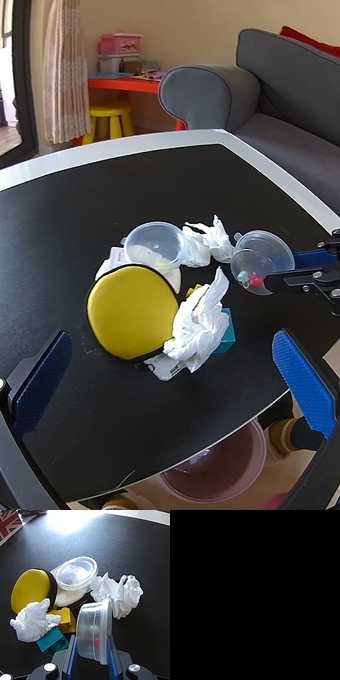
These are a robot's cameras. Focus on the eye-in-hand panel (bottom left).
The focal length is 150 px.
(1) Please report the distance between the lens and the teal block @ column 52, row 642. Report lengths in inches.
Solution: 6.1
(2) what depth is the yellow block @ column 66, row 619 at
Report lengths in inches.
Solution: 6.7
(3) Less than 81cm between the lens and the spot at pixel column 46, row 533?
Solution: yes
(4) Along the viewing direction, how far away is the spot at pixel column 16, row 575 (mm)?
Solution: 287
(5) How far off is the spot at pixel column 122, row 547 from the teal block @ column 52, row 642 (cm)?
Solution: 21.8
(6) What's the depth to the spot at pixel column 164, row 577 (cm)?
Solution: 21.4
